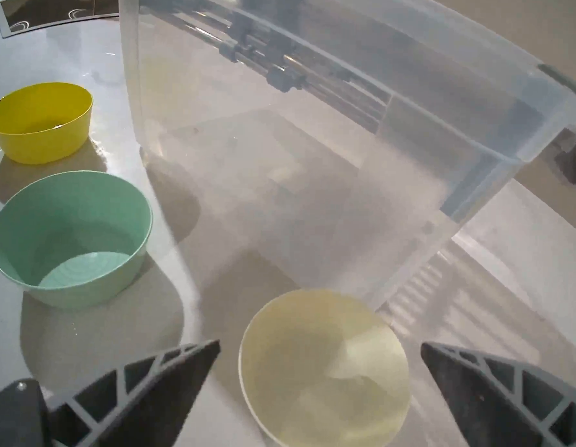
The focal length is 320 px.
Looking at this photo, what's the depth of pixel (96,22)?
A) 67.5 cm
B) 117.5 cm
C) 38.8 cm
A
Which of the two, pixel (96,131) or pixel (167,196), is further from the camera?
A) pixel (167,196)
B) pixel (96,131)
B
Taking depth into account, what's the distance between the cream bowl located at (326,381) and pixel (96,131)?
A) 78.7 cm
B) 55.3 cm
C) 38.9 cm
C
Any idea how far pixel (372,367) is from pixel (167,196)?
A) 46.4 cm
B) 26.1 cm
B
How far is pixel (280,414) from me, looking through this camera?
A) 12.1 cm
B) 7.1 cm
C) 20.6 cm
C
